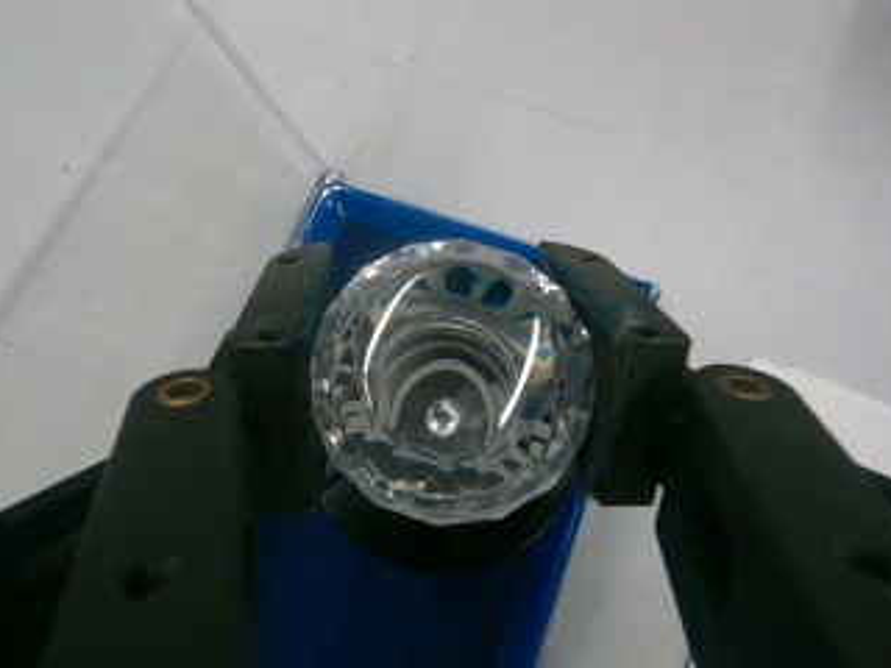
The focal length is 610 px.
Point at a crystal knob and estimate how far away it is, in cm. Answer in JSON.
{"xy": [449, 371], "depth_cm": 9.8}
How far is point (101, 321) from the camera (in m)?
0.161
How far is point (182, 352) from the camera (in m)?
0.157
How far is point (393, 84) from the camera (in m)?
0.180
